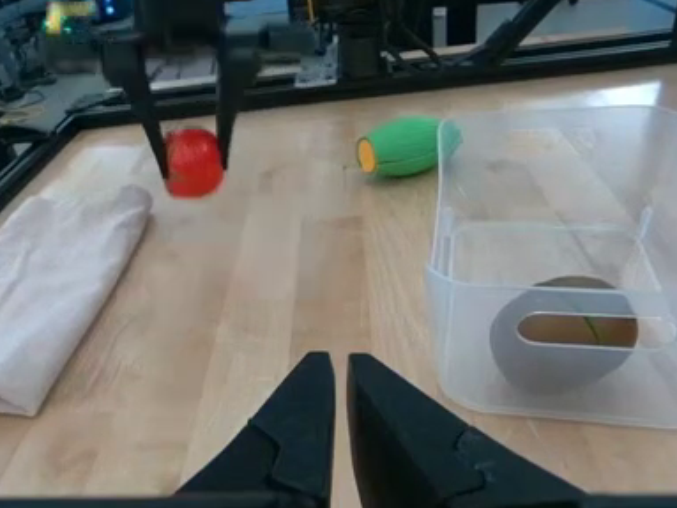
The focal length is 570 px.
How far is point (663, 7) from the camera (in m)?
0.710
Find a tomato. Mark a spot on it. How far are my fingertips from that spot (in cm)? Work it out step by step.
Where the fingertips would meet: pixel (344, 384), depth ≈ 11.0 cm
Tomato: pixel (193, 161), depth ≈ 39.5 cm
Ahead = object depth − fingertip depth = 39.5 − 11.0 = 28.5 cm
Right of the fingertips ≈ -7.7 cm
Down from the fingertips ≈ -10.3 cm
Straight-line distance = √(ahead² + right² + down²) = √(28.5² + (-7.7)² + (-10.3)²) = 31.3 cm
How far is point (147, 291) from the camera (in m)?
0.402
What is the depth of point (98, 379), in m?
0.335
